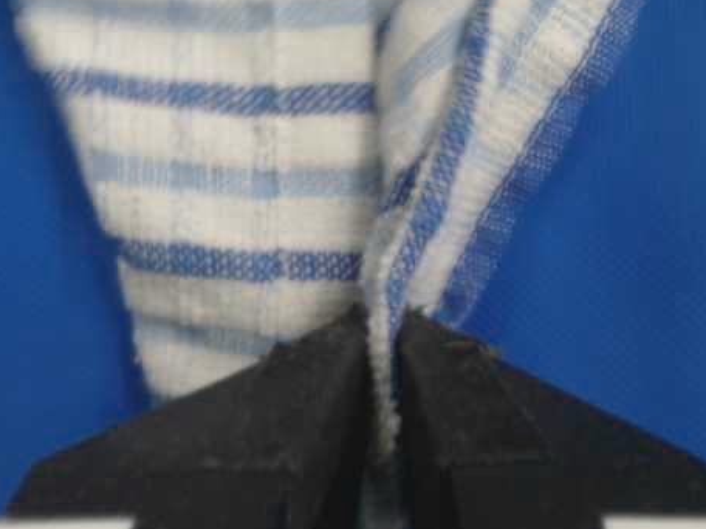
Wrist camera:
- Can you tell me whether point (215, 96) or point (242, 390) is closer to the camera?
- Point (242, 390).
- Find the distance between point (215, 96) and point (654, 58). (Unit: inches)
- ~3.0 inches.
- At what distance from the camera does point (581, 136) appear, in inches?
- ~6.7 inches.
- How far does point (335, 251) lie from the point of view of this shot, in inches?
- ~6.3 inches.
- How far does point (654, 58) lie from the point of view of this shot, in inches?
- ~6.7 inches.
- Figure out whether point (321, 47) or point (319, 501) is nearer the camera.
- Point (319, 501).
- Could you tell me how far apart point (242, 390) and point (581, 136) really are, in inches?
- ~3.4 inches.
